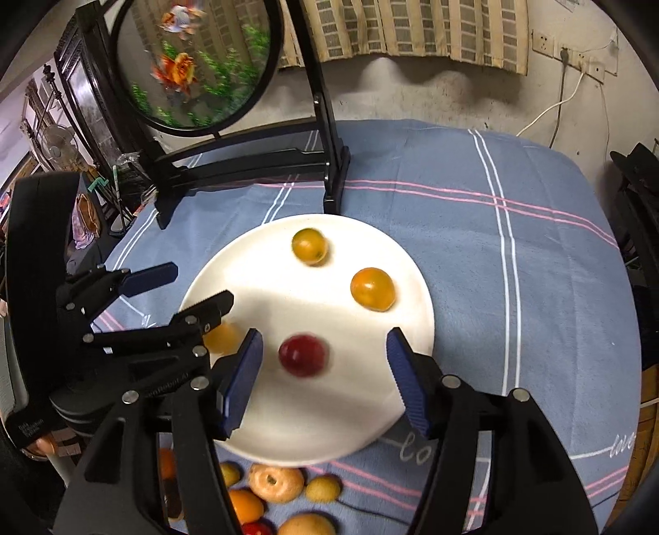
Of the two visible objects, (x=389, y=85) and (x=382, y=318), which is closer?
(x=382, y=318)

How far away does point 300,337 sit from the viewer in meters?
0.199

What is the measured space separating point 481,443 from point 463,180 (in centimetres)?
30.7

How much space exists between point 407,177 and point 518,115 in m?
0.761

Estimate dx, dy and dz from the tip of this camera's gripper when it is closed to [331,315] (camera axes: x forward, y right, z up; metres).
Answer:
(0.111, 0.004, -0.008)

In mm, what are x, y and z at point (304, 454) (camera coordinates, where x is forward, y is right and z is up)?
(152, -16, -139)

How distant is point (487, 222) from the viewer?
0.247 meters

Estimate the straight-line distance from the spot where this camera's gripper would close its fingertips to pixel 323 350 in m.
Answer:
0.071

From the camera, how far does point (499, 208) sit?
251 mm

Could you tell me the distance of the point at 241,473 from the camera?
0.167 m

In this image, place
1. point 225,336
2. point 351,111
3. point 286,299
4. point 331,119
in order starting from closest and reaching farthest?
1. point 225,336
2. point 286,299
3. point 331,119
4. point 351,111

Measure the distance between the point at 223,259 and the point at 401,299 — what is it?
0.205m

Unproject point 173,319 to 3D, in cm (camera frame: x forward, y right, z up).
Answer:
(12.0, -8.5, -2.8)

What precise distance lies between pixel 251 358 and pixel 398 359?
2.44 inches

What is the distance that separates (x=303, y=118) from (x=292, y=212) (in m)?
0.132

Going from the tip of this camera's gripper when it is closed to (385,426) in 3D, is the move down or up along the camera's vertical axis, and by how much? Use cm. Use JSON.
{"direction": "down", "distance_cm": 7.4}

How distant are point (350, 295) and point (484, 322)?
0.134 metres

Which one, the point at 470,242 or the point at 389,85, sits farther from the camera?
the point at 389,85

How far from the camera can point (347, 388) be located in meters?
0.196

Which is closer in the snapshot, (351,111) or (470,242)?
(470,242)

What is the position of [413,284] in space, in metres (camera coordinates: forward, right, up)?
(0.216, 0.078, -0.014)

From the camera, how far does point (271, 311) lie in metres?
0.256

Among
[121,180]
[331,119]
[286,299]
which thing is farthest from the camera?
[121,180]

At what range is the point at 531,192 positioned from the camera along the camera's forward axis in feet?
0.819

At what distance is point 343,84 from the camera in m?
0.757

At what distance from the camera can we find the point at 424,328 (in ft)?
0.621

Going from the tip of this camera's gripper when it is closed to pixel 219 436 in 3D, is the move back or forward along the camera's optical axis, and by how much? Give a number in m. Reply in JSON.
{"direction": "back", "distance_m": 0.067}
